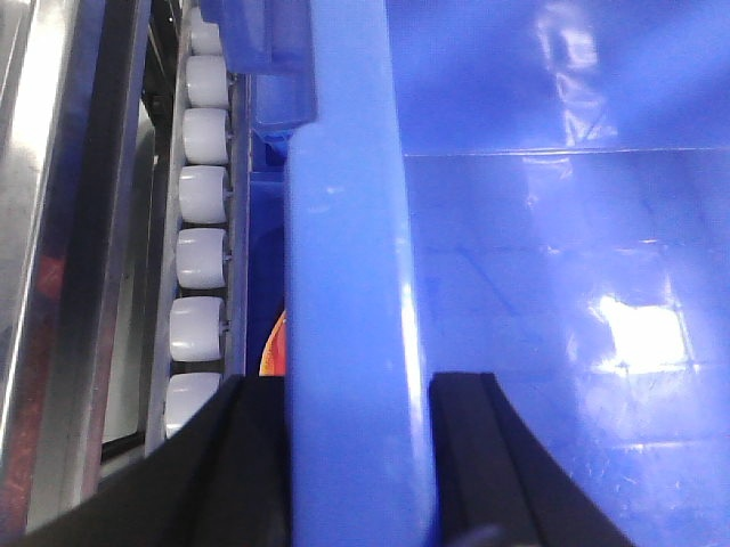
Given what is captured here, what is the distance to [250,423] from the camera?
0.289ft

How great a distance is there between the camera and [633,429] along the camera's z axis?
26.5cm

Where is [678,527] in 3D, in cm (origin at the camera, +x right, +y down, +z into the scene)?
(14.4, 12.2, 25.1)

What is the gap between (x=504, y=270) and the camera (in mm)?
289

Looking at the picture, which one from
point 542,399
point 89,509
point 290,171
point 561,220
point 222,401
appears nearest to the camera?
point 89,509

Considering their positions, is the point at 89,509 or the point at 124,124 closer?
the point at 89,509

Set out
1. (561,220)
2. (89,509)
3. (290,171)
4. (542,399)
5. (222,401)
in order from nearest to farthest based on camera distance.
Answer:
(89,509), (222,401), (290,171), (542,399), (561,220)

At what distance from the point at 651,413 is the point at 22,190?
310 millimetres

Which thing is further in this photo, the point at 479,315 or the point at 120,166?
the point at 120,166

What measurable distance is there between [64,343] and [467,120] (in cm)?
22.3

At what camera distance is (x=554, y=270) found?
29.1cm

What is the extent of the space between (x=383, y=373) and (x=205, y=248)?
0.688ft

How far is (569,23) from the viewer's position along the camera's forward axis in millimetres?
232

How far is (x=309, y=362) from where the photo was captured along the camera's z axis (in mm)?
98

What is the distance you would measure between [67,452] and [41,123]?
0.157 m

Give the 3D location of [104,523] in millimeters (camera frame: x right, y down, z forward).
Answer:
(-28, 32, 66)

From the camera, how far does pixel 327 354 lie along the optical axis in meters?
0.099

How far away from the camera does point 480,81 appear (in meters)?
0.261

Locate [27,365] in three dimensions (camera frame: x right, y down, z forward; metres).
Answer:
(-0.136, 0.049, 0.240)

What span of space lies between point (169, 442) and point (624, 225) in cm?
28.0

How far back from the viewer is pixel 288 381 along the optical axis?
8.7 cm

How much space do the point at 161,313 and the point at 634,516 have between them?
0.236 m

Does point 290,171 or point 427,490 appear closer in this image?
point 427,490
